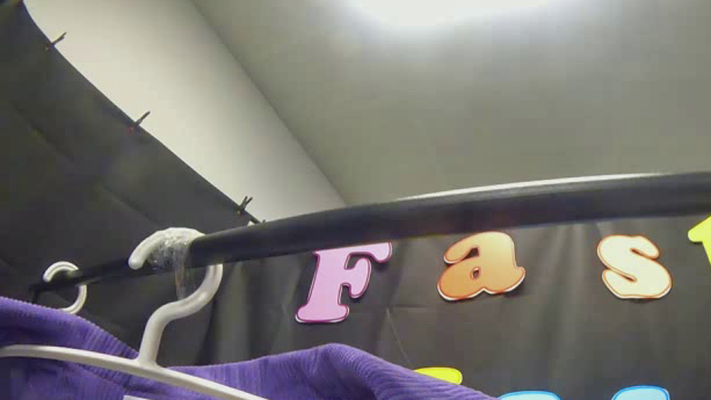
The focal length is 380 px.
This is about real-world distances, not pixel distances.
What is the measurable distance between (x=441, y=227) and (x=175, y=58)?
7.826 feet

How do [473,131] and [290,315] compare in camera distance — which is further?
[473,131]

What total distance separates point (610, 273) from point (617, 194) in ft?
2.652

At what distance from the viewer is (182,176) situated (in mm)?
1311

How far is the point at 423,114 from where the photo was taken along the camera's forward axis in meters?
2.249

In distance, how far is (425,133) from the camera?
93.06 inches

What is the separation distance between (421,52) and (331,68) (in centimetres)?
55.9

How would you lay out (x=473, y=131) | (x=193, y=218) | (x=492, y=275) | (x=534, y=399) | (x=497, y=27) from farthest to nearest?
(x=473, y=131), (x=497, y=27), (x=193, y=218), (x=492, y=275), (x=534, y=399)

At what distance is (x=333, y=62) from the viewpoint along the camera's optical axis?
7.000 ft

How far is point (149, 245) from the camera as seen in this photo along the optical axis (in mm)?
199

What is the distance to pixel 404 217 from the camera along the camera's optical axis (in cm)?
13.9

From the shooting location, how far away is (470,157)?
2.381 m

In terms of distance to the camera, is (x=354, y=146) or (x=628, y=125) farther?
(x=354, y=146)

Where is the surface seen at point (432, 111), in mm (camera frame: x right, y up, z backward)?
(436, 628, -2208)

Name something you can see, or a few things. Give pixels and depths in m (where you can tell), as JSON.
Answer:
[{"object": "hanger", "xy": [164, 317]}, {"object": "rail", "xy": [564, 201], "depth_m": 0.111}]

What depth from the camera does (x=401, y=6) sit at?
5.637ft

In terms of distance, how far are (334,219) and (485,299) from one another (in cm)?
76.1

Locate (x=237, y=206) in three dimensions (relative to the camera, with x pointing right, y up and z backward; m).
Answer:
(-0.498, -0.012, -1.518)
